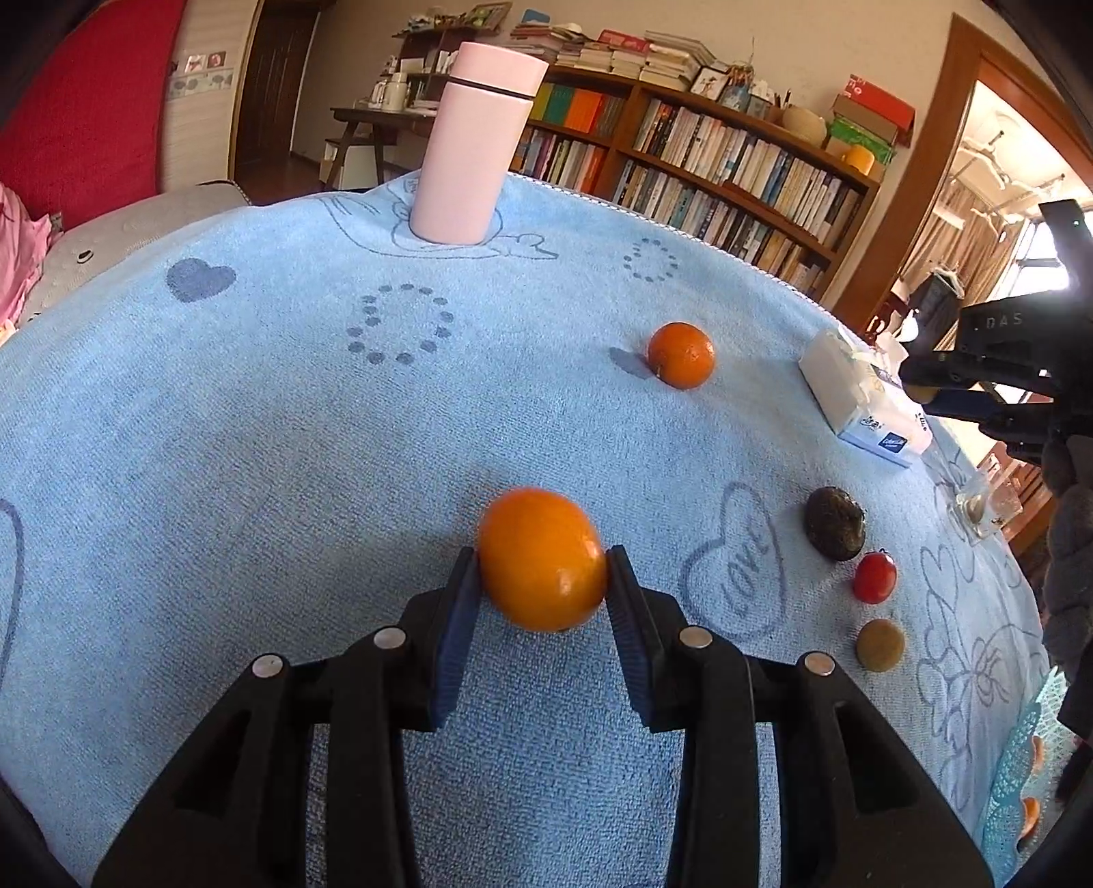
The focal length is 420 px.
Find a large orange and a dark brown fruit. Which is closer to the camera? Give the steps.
Large orange: at (542, 559), depth: about 10.4 cm
Dark brown fruit: at (835, 523), depth: about 17.0 cm
Depths: 10.4 < 17.0
Closer to the camera: large orange
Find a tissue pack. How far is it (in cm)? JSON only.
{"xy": [865, 404], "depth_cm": 23.6}
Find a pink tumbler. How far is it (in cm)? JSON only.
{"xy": [479, 144], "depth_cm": 22.8}
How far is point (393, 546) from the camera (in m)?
0.120
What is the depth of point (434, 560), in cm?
12.2
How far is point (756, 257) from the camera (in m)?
1.049
